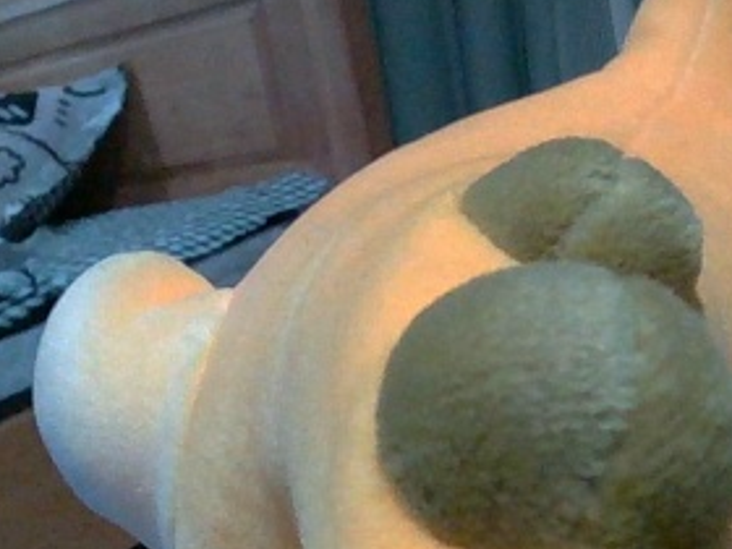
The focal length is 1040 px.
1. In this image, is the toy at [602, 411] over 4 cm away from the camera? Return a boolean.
True
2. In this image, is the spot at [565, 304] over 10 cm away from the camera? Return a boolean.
False
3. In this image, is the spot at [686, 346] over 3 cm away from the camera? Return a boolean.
True
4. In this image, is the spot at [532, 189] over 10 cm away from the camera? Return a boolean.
False
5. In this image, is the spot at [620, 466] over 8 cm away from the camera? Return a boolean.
False
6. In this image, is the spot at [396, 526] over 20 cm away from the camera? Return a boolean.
False
